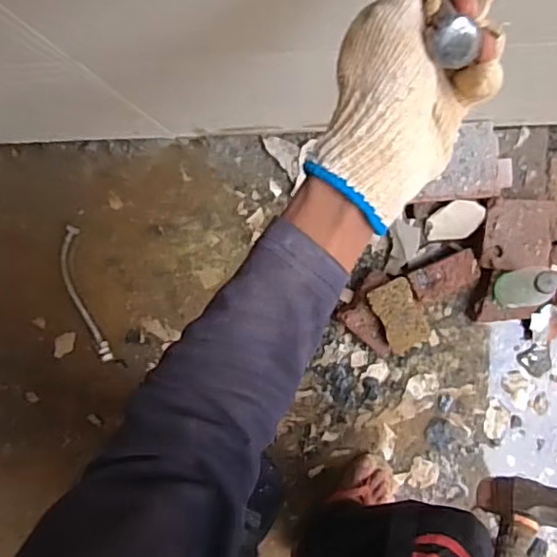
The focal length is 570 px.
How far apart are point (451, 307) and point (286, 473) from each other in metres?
0.405

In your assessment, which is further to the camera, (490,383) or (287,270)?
(490,383)

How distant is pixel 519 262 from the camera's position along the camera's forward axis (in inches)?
33.32

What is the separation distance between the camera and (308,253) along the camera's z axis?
0.310 metres

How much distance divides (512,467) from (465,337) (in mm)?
236

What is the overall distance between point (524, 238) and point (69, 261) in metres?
0.751

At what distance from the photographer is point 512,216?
2.774 feet

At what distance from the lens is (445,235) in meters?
0.891

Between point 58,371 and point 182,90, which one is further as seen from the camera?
point 58,371

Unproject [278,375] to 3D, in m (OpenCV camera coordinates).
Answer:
(0.001, 0.055, 0.320)

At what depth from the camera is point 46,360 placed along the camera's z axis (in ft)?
3.368

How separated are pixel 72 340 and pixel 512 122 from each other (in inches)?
31.71

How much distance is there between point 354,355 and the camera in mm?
966

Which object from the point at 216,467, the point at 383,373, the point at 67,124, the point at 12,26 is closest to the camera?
the point at 216,467

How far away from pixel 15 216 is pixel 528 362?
909 mm

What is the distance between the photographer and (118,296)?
3.343ft

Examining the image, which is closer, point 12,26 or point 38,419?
point 12,26

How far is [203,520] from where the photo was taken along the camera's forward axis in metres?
0.311

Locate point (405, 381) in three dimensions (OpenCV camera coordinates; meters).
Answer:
(0.218, 0.177, 0.953)

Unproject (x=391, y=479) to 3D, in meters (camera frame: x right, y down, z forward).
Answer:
(0.195, 0.348, 0.946)

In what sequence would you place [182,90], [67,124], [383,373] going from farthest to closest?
1. [383,373]
2. [67,124]
3. [182,90]

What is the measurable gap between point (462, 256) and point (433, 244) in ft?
0.167

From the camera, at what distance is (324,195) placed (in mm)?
307
